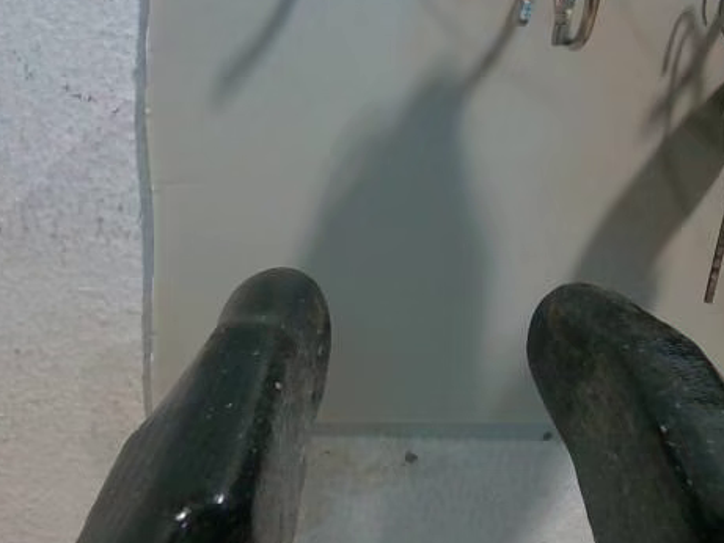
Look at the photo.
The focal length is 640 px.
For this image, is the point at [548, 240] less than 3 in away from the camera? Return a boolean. false
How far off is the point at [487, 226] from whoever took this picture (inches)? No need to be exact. ~8 in
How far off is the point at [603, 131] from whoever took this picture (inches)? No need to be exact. ~8 in
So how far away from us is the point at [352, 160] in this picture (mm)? ~188 mm
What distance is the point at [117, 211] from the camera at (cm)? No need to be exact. ~19 cm
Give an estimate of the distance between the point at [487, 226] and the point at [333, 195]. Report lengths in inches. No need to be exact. ~2 in
